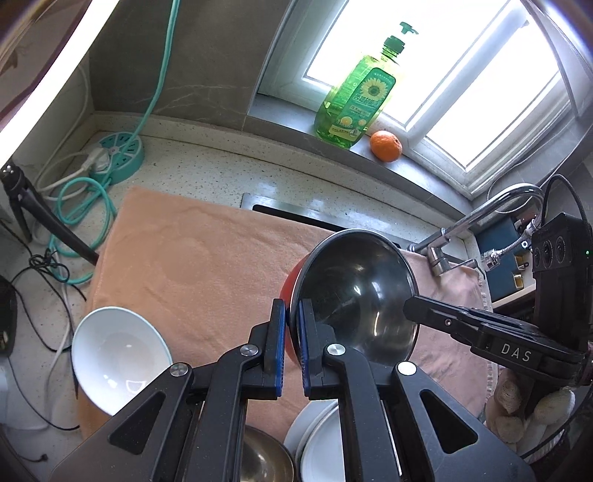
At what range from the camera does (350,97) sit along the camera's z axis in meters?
0.310

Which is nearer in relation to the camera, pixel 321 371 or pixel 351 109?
pixel 321 371

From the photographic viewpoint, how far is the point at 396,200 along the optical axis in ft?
1.695

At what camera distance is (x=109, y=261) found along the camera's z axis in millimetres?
213

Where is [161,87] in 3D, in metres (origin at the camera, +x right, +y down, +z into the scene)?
(-0.164, -0.198, 0.198)

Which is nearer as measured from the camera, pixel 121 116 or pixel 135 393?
pixel 135 393

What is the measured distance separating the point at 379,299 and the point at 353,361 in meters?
0.110

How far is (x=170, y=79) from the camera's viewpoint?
0.271 metres

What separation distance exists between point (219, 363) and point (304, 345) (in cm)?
3.3

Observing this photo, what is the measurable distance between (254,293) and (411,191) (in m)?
0.453

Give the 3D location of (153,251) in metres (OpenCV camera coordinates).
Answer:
(-0.173, 0.006, 0.248)

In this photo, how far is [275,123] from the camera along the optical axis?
0.375 meters

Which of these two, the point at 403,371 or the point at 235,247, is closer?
the point at 403,371

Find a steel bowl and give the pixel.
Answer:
(265, 460)

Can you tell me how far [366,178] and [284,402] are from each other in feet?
1.460

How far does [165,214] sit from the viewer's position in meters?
0.276

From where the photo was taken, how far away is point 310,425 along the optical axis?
0.191m

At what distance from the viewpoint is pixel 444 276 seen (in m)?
0.443

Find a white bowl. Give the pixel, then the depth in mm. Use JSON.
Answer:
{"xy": [119, 352], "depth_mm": 161}
